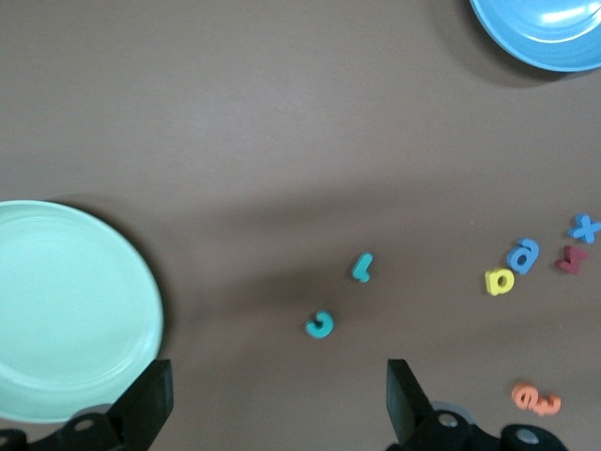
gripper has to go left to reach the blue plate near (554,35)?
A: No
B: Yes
A
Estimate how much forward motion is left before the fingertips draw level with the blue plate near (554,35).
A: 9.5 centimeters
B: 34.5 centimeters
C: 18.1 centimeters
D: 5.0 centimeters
C
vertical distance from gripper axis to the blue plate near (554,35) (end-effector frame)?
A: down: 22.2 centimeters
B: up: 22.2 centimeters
B
